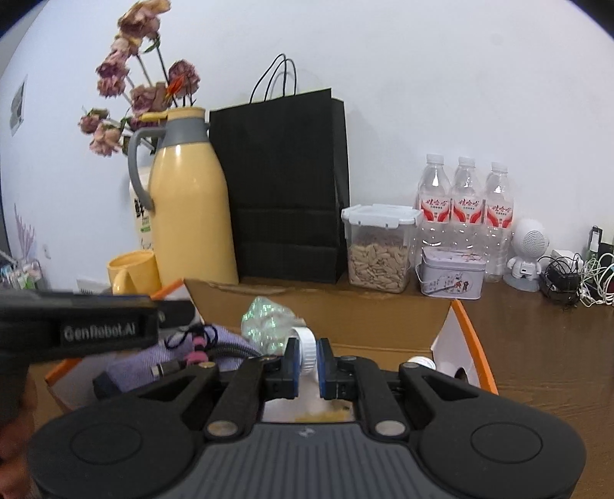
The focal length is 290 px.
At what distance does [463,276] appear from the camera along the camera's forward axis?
0.401m

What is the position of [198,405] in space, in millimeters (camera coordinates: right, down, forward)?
(-30, 35, 68)

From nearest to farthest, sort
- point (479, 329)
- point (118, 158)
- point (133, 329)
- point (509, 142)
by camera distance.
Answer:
1. point (133, 329)
2. point (479, 329)
3. point (509, 142)
4. point (118, 158)

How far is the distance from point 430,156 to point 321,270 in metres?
0.285

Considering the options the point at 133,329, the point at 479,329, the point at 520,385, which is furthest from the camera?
the point at 479,329

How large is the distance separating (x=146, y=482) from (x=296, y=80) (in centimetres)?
62.6

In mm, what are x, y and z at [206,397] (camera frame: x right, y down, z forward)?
(-30, 35, 75)

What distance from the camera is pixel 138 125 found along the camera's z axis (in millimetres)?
401

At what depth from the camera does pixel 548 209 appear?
412 mm

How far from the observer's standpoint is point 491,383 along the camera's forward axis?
5.94 inches

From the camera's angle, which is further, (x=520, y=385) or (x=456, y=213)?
(x=456, y=213)

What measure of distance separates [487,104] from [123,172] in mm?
963

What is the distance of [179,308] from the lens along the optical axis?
131 millimetres

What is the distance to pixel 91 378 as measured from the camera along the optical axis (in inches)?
7.54

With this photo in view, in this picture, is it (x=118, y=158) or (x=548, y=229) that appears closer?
(x=548, y=229)

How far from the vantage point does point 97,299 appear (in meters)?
0.090

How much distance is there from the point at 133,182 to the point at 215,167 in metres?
0.131

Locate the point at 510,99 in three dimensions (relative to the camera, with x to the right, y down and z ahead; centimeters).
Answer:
(39.0, -34.2, 36.2)

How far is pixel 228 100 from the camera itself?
0.537 metres

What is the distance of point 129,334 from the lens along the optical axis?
9.6cm

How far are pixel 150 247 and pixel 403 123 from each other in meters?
0.557

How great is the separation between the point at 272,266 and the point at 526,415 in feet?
1.609

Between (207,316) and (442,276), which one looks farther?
(442,276)
